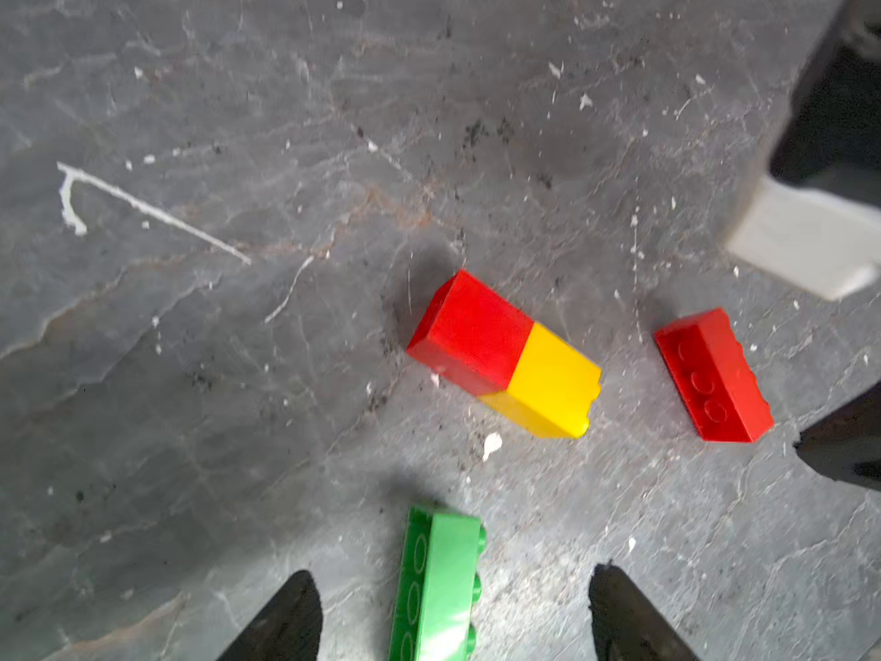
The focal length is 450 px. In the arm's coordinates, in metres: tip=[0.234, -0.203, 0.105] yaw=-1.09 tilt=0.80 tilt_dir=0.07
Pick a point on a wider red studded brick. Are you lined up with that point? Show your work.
Wider red studded brick: pixel (700, 348)
Where the gripper would land if lowered vertically: (370, 541)
Gap right in the image ~ 0.166 m
Gap up in the image ~ 0.084 m
Image right, in the arm's axes = (cos(yaw), sin(yaw)) = (cos(-1.09), sin(-1.09)) = (0.462, -0.887)
Image up, in the arm's axes = (-sin(yaw), cos(yaw)) = (0.887, 0.462)
Move = gap right * image right + gap up * image up = 0.166 * (0.462, -0.887) + 0.084 * (0.887, 0.462) = (0.151, -0.108) m
Goal = tip + move = (0.234, -0.203) + (0.151, -0.108) = (0.385, -0.311) m
Length of the move = sqrt(0.151**2 + (-0.108)**2) = 0.186 m
Lined up (within 0.02 m)? 0.186 >= 0.02, so no
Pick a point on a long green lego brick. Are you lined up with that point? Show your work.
Long green lego brick: pixel (434, 635)
Where the gripper would land if lowered vertically: (370, 541)
Gap right in the image ~ 0.017 m
Gap up in the image ~ -0.024 m
Image right, in the arm's axes = (cos(yaw), sin(yaw)) = (cos(-1.09), sin(-1.09)) = (0.462, -0.887)
Image up, in the arm's axes = (-sin(yaw), cos(yaw)) = (0.887, 0.462)
Move = gap right * image right + gap up * image up = 0.017 * (0.462, -0.887) + (-0.024) * (0.887, 0.462) = (-0.013, -0.026) m
Goal = tip + move = (0.234, -0.203) + (-0.013, -0.026) = (0.221, -0.229) m
Length of the move = sqrt((-0.013)**2 + (-0.026)**2) = 0.029 m
Lined up (within 0.02 m)? 0.029 >= 0.02, so no
